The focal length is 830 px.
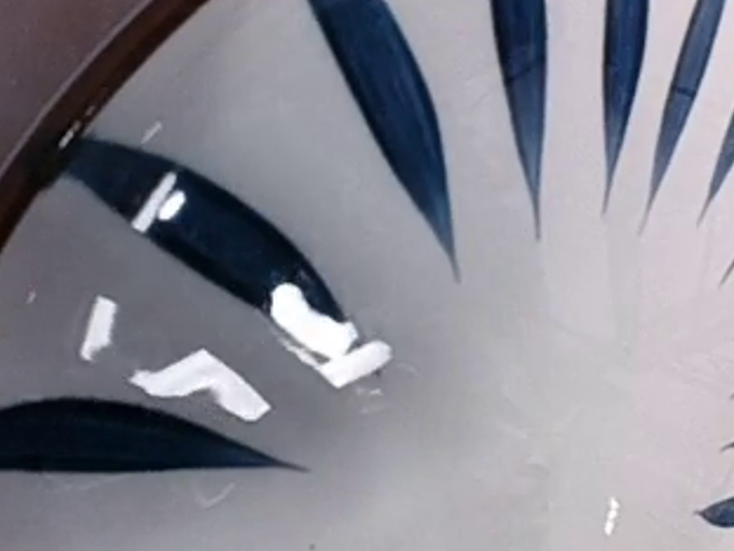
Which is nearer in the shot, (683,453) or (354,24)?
(354,24)

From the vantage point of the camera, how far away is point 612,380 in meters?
0.14

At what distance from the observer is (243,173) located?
9.8cm

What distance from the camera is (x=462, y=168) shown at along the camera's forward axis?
113 mm

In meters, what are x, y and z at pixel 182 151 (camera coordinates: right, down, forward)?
(-0.021, -0.014, 0.094)

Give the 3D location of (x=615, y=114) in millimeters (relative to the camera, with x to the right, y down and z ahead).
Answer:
(38, -25, 124)

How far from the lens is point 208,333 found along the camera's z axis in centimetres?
10.1

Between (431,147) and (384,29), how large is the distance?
0.057 feet

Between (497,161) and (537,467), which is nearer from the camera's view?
(497,161)

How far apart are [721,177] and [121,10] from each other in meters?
0.10

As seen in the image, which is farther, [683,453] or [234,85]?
[683,453]

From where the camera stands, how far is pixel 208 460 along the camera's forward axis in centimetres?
10.5

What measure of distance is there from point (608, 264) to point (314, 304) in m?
0.05

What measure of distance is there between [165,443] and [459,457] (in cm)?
5.1

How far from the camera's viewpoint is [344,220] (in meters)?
0.11

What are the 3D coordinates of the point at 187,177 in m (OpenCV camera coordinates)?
(-0.021, -0.012, 0.095)

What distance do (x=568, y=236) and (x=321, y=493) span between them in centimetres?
5.4

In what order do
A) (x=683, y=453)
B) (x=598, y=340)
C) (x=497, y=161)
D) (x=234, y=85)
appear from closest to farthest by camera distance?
(x=234, y=85)
(x=497, y=161)
(x=598, y=340)
(x=683, y=453)

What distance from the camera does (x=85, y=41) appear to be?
0.302ft

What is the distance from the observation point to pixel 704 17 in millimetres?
126

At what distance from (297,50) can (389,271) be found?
1.28 inches

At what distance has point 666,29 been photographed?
0.403 feet

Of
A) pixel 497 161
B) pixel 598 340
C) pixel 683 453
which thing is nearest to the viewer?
pixel 497 161
